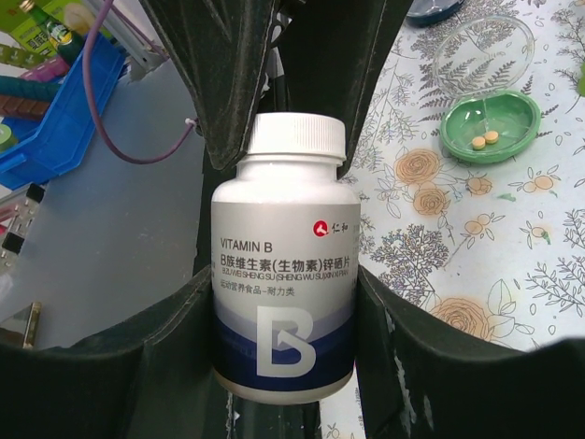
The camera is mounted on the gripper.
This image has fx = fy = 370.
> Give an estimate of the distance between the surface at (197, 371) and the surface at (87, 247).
48.8 cm
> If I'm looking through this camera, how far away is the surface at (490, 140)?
30.4 cm
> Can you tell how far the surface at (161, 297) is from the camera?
39.5 cm
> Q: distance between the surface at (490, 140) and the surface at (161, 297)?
35.3 cm
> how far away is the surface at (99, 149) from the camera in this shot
66.0 cm
